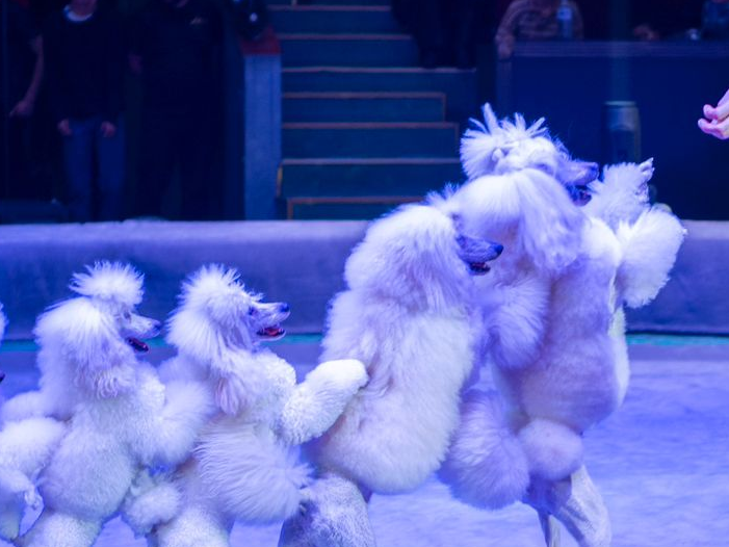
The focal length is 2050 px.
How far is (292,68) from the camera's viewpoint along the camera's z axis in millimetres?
14882

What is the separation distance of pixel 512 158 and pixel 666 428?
11.4 ft

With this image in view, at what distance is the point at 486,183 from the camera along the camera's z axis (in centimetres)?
499

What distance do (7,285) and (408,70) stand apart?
17.0 feet

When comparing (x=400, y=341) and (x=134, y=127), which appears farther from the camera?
(x=134, y=127)

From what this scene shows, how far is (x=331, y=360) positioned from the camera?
4906 millimetres

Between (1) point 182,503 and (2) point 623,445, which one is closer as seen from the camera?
(1) point 182,503

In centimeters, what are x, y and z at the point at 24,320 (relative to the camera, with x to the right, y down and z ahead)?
(-172, 24, 1043)

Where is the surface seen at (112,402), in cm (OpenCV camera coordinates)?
(-56, 29, 461)

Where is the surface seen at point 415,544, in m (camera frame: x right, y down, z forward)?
(0.16, 0.85, 6.44)

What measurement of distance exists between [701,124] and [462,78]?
33.8 ft

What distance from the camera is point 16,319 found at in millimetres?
10430

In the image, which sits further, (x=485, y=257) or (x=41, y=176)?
(x=41, y=176)

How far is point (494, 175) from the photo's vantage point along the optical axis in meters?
5.05

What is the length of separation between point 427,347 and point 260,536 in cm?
206

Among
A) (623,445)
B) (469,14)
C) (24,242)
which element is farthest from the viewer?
(469,14)

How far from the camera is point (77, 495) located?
4.60 meters

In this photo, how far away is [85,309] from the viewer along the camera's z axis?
4552mm

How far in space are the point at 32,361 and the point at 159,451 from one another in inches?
211

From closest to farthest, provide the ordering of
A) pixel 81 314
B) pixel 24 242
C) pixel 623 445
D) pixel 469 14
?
pixel 81 314 < pixel 623 445 < pixel 24 242 < pixel 469 14

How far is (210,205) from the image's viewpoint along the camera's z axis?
14303 mm

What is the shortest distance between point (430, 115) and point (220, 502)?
33.5 feet

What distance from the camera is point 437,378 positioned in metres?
4.83
